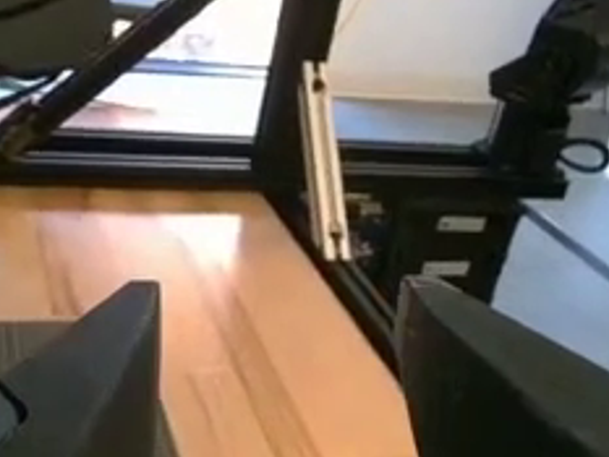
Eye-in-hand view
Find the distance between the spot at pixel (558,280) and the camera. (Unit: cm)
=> 251.8 centimeters.
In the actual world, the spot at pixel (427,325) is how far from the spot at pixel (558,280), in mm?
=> About 2520 millimeters.
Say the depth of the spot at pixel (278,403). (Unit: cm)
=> Roughly 45.8 centimeters.
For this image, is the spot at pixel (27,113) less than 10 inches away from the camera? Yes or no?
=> no
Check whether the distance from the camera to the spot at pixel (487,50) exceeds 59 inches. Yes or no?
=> yes
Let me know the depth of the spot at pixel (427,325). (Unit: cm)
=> Looks like 9.5 centimeters.
